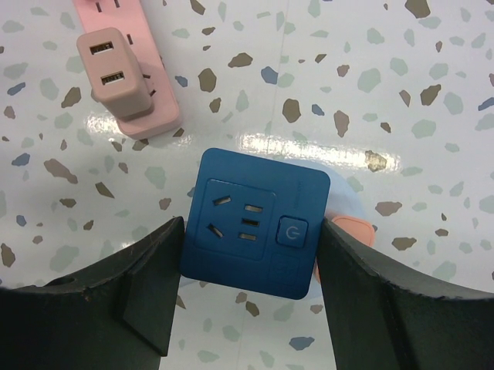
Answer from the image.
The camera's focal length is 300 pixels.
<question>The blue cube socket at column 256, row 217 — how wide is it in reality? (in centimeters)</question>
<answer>About 5.7 centimeters.</answer>
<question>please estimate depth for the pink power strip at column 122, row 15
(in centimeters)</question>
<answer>21.2 centimeters or so.</answer>
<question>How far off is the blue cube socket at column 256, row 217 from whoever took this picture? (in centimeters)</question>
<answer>Its depth is about 13.3 centimeters.</answer>
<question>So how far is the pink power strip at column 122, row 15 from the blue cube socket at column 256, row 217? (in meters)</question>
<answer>roughly 0.184 meters</answer>
